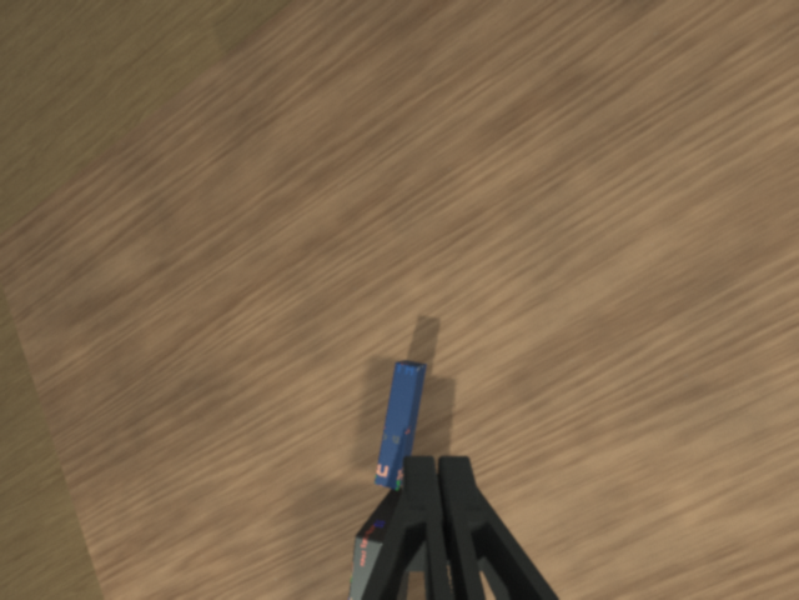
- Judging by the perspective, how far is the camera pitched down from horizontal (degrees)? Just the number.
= 75
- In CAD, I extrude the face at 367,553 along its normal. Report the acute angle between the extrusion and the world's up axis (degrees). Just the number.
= 0
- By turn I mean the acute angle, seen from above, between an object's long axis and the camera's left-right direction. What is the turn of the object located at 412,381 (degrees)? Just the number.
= 80
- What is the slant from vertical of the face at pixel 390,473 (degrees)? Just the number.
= 90
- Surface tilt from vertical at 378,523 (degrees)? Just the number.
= 0
